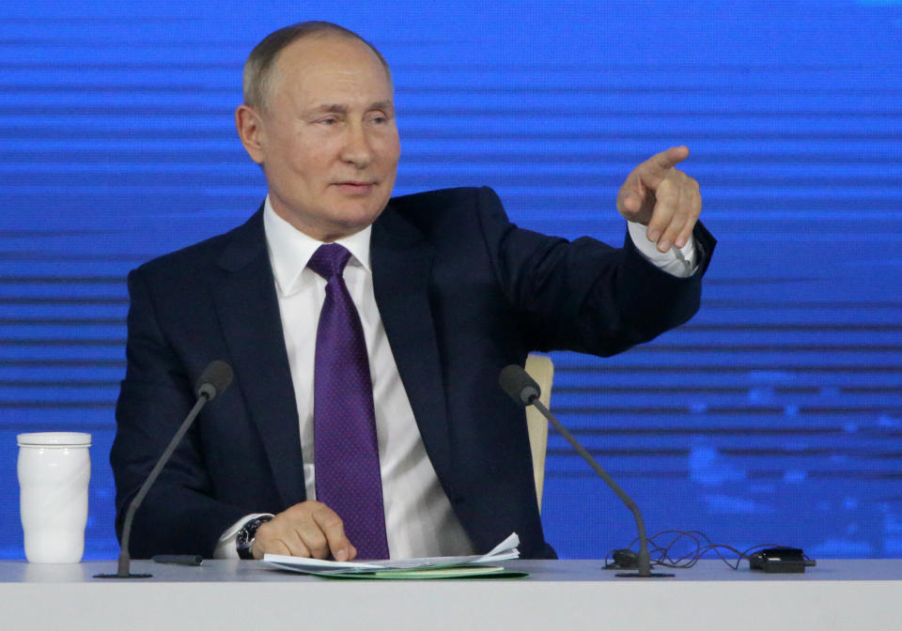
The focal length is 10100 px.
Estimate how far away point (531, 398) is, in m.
13.077
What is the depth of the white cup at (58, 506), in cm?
1315.7
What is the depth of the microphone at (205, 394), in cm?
1307.7
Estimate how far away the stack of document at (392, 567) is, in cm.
1287.9
